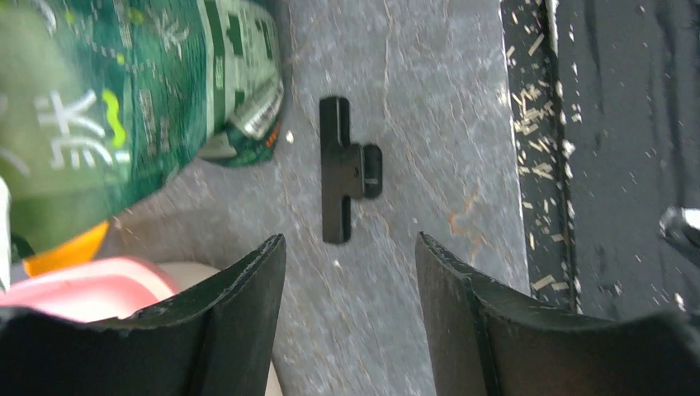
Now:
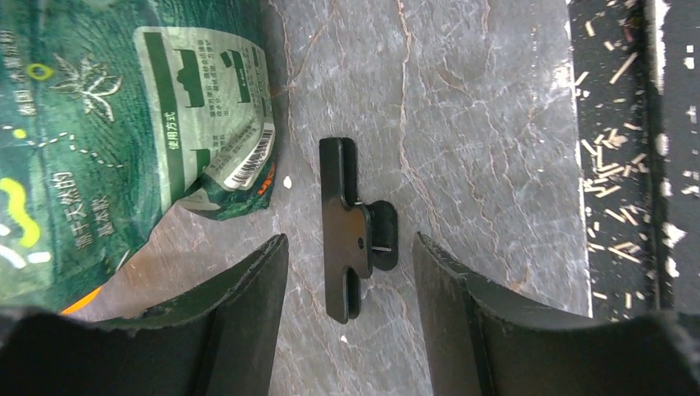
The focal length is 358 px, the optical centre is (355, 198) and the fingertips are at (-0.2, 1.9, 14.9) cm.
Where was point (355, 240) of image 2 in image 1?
[352, 169]
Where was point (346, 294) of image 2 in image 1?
[341, 221]
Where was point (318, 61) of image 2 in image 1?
[318, 38]
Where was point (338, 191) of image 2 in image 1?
[335, 137]
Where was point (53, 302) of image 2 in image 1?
[127, 196]
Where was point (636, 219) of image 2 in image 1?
[549, 147]
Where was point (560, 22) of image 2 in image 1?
[495, 10]
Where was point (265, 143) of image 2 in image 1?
[277, 98]
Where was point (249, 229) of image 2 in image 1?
[253, 181]
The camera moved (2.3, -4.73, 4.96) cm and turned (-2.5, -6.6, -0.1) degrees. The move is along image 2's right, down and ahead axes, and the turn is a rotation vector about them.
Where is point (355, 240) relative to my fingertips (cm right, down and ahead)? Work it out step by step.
Match in image 1: (352, 169)
Lens distortion: small
With the camera's turn undone = (352, 169) rotated by (2.5, 6.6, 0.1) degrees = (394, 153)
Disparity in y = 153 - 240 = -87 px
Pixels from centre = 153 - 198 = -45 px
Depth = (focal length · move down - pixels from centre · move ahead) / disparity = (358 · (-4.73) - (-45) · 4.96) / (-87) = (-1693.34 - (-223.2)) / (-87) = -1470.14 / (-87) = 16.9 cm
Right of the camera = (x - centre x) · depth / focal length = (355 - 355) · 16.9 / 358 = 0.0 cm
Down from the camera = (y - centre y) · depth / focal length = (240 - 198) · 16.9 / 358 = 2.0 cm
From the fingertips = (right, down, depth) - fingertips = (0.0, 2.0, 16.9) - (-0.2, 1.9, 14.9) = (0.2, 0.1, 2.0) cm
Would closing now pinch that exact spot? maybe
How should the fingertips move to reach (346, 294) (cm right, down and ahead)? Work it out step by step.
Match in image 1: (341, 221)
Lens distortion: small
With the camera's turn undone = (341, 221) rotated by (2.5, 6.6, 0.1) degrees = (382, 205)
Disparity in y = 205 - 294 = -89 px
Pixels from centre = 205 - 198 = 7 px
Depth = (focal length · move down - pixels from centre · move ahead) / disparity = (358 · (-4.73) - 7 · 4.96) / (-89) = (-1693.34 - 34.72) / (-89) = -1728.06 / (-89) = 19.4 cm
Right of the camera = (x - centre x) · depth / focal length = (346 - 355) · 19.4 / 358 = -0.5 cm
Down from the camera = (y - centre y) · depth / focal length = (294 - 198) · 19.4 / 358 = 5.2 cm
From the fingertips = (right, down, depth) - fingertips = (-0.5, 5.2, 19.4) - (-0.2, 1.9, 14.9) = (-0.3, 3.3, 4.5) cm
Would closing now pinch that exact spot? no
